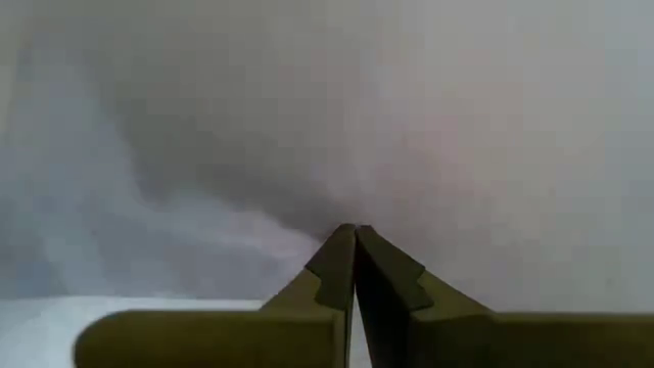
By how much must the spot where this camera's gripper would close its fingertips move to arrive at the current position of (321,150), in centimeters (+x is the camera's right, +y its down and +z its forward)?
(-1.3, -2.9, -0.5)

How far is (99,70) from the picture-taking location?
0.345 feet

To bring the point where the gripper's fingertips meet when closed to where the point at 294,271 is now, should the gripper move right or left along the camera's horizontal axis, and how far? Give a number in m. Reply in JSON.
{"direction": "left", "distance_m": 0.021}

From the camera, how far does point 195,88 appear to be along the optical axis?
10.4cm

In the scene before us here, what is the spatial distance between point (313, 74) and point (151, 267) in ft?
0.265

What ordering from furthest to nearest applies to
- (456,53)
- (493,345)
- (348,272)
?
(456,53) → (348,272) → (493,345)

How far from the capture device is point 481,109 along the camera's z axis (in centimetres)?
10.3

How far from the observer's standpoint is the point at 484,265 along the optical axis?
0.105 m

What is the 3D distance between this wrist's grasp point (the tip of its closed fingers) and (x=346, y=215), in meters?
0.011

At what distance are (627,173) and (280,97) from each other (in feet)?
0.366

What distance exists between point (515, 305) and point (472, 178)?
0.043m

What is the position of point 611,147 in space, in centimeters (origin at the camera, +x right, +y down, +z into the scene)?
(8.9, -1.2, 10.3)

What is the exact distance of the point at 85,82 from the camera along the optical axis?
105mm

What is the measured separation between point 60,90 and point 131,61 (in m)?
0.025

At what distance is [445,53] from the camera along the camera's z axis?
10.3cm

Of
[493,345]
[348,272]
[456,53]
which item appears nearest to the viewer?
[493,345]

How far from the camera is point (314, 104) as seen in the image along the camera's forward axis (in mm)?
104

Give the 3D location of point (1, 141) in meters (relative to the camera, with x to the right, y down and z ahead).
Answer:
(-0.106, -0.014, 0.107)

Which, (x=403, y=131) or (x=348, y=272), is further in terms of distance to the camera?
(x=403, y=131)

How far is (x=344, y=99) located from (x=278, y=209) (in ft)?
0.132

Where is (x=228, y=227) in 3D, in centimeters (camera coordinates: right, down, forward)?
(-3.2, 1.3, 10.6)

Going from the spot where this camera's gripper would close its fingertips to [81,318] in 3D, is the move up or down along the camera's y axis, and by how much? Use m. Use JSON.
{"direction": "down", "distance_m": 0.025}

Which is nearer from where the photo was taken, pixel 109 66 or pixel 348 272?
pixel 348 272

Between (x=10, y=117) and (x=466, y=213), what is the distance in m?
0.149

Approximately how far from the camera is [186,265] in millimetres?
106

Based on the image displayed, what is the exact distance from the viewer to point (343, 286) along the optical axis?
6.4 centimetres

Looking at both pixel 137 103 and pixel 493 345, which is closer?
pixel 493 345
